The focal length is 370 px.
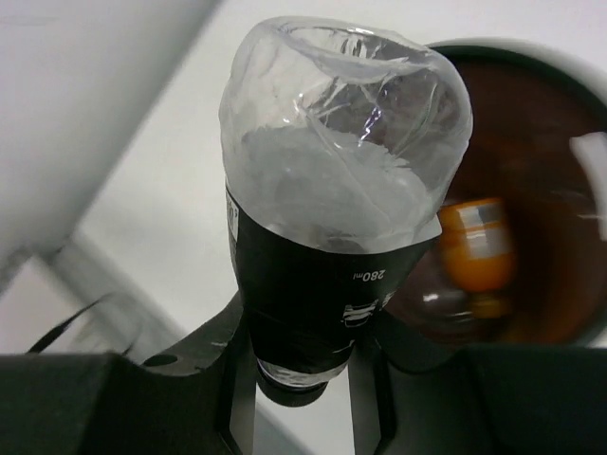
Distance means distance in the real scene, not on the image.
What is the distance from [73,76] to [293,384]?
66.5 cm

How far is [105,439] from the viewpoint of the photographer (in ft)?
0.128

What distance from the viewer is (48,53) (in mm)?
550

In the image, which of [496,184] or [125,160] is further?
[125,160]

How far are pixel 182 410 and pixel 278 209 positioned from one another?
44 mm

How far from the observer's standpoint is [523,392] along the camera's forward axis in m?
0.032

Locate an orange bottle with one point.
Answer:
(477,245)

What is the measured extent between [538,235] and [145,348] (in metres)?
0.506

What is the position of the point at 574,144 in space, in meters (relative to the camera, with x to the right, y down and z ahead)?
(0.149, -0.048, 0.207)

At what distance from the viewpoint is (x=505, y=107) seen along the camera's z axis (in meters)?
0.238

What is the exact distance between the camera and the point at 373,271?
0.085 m

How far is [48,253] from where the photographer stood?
2.124ft

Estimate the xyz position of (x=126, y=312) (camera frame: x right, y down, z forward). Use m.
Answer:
(-0.272, 0.123, 0.556)

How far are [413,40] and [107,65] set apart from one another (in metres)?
0.492

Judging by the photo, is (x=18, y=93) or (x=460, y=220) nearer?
(x=460, y=220)

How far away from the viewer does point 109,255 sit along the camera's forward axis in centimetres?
59.3

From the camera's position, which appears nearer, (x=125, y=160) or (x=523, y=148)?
(x=523, y=148)

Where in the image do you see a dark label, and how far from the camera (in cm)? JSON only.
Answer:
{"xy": [318, 289], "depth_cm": 8.7}

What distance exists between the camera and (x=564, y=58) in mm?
435
